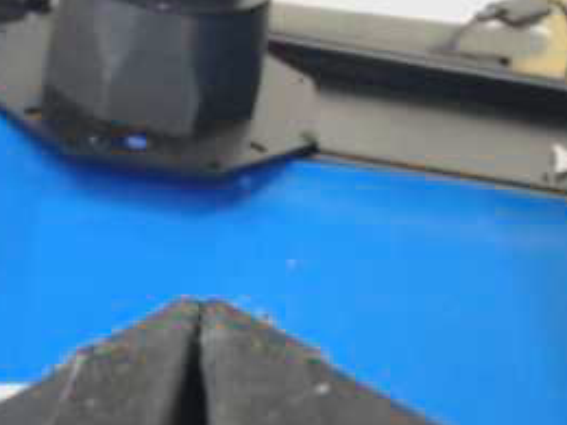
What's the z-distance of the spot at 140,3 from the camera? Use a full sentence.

Measured from the camera, the spot at 140,3 is 763 mm away.

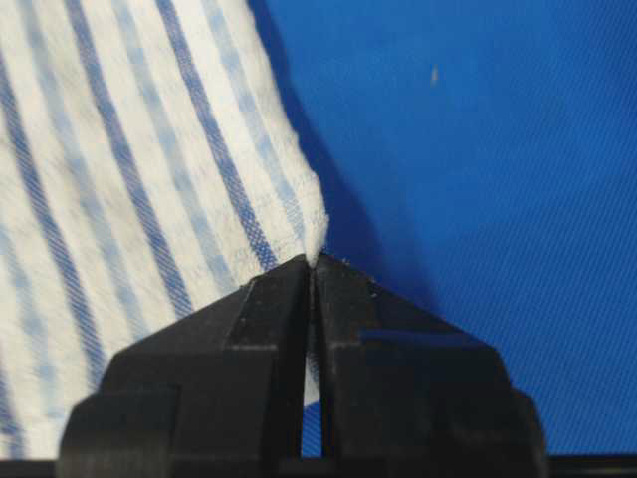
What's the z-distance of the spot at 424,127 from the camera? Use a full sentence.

Measured from the camera, the spot at 424,127 is 191 mm away.

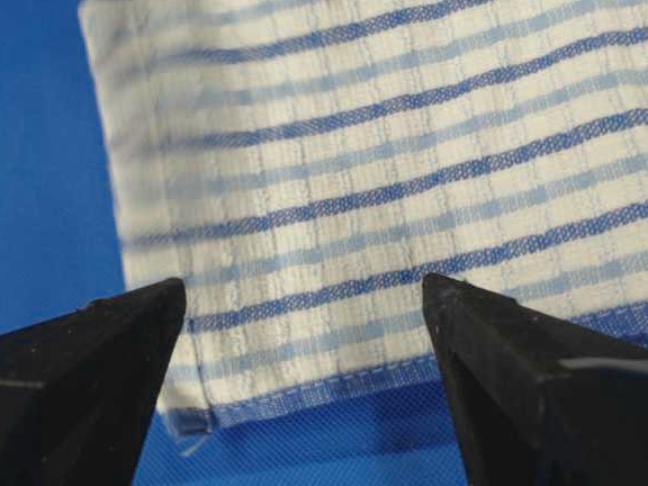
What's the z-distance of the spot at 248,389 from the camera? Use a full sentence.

Measured from the camera, the spot at 248,389 is 206 mm away.

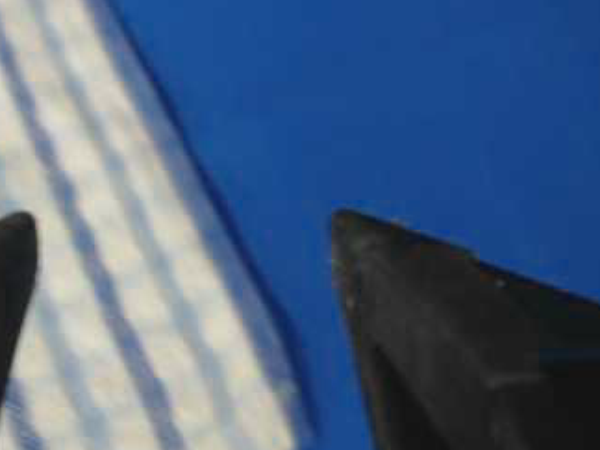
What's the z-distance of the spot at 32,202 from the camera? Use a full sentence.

Measured from the camera, the spot at 32,202 is 281 mm away.

